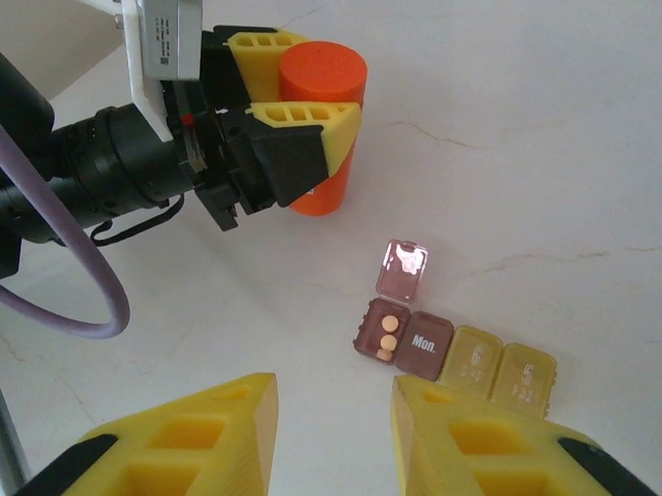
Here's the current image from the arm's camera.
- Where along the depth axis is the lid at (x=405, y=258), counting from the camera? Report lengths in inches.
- I'd say 10.5 in.
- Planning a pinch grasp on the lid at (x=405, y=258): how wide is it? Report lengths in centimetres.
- Somewhere near 2.6 cm.
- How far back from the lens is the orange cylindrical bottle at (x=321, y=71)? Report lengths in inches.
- The orange cylindrical bottle at (x=321, y=71) sits about 8.7 in away.
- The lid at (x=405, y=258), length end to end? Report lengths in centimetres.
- I'd guess 3.9 cm.
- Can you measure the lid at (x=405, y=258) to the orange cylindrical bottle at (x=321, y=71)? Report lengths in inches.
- It comes to 4.9 in.
